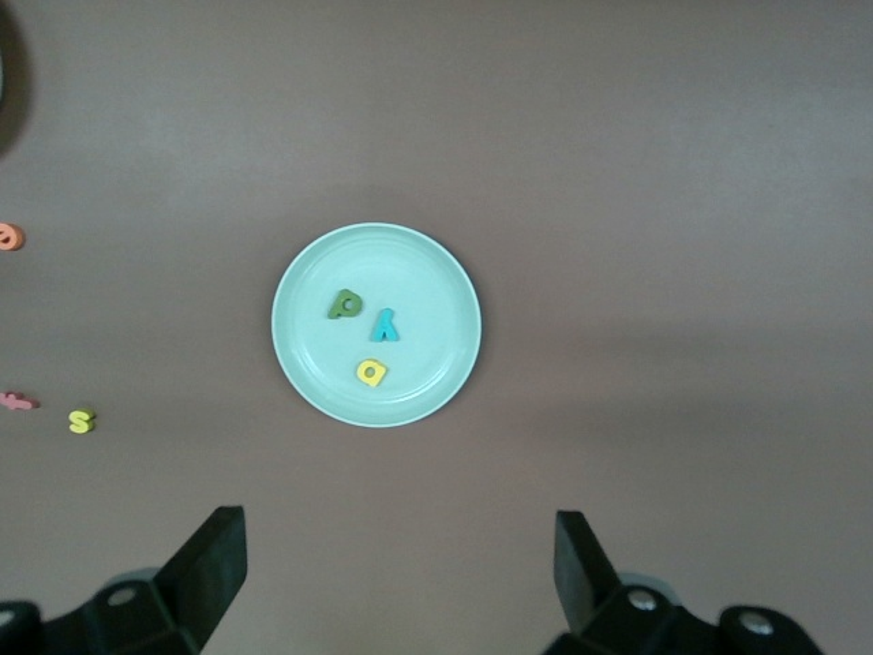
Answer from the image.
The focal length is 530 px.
Prompt: Along the approach direction, how far must the gripper still advance to reach the blue plate near (392, 266) (centimeters)?
Response: 35.6 centimeters or so.

Prompt: Which way in the onboard image, up or down, gets the tool pointing at the blue plate near (392, 266)?
Response: In the picture, up.

Prompt: What's the left-right separation from the fingertips to the blue plate near (392, 266) (centimeters)?
Response: Estimate: 3.2 centimeters left.

